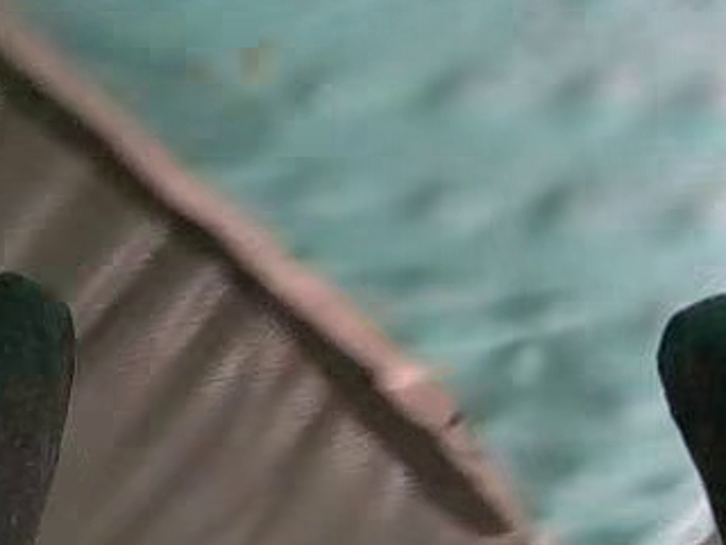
the surface at (559, 416) depth value - 18.6 centimeters
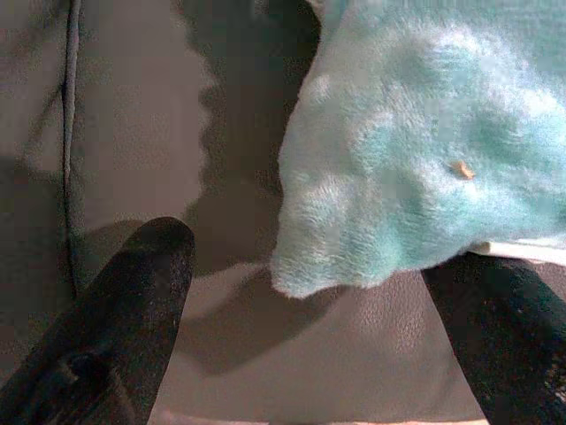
the surface at (535, 123) depth value - 6.1 centimeters
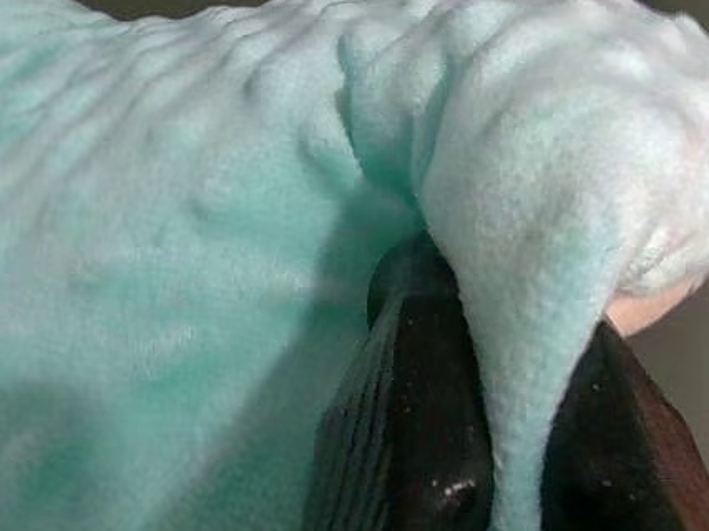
the surface at (367, 100) depth value - 11.1 centimeters
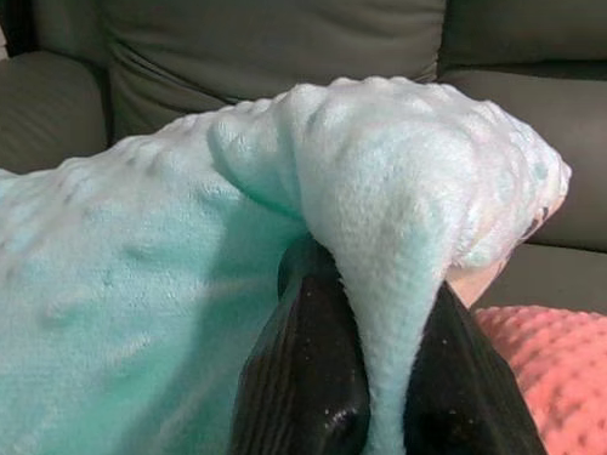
the surface at (30, 11) depth value - 86.0 centimeters
